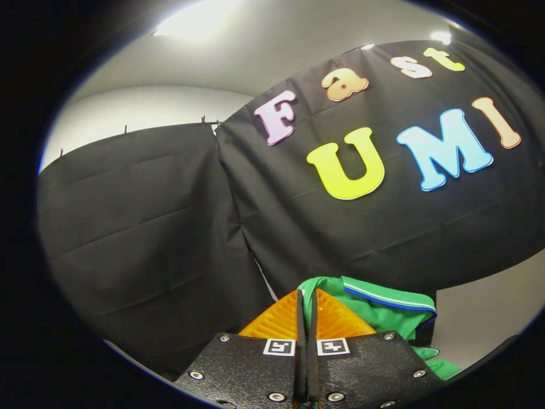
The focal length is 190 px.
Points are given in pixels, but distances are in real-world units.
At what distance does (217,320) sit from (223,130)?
4.214 ft

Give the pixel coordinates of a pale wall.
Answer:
[129,104]

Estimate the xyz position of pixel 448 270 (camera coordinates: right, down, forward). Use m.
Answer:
(0.703, 0.316, 0.457)

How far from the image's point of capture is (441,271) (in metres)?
0.475

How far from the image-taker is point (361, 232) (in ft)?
2.292

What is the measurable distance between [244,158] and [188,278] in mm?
774

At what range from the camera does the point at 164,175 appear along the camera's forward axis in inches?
34.52

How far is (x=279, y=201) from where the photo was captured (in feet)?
2.976

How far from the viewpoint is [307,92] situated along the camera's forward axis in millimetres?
843

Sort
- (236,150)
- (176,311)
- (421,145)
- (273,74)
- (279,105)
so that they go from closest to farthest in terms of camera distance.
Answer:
(421,145)
(176,311)
(279,105)
(236,150)
(273,74)

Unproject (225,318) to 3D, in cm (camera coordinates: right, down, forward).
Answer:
(-25.7, 60.5, 70.4)

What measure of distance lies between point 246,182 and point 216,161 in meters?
0.308

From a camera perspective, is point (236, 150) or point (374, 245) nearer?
point (374, 245)

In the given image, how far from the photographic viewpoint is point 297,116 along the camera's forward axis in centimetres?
88.1

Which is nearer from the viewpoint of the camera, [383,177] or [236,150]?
[383,177]

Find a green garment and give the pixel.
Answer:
[382, 316]

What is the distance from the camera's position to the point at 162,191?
83.5 centimetres

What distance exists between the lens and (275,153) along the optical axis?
93.9 centimetres

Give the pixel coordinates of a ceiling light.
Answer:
(195, 20)

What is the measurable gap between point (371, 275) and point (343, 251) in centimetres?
17.8
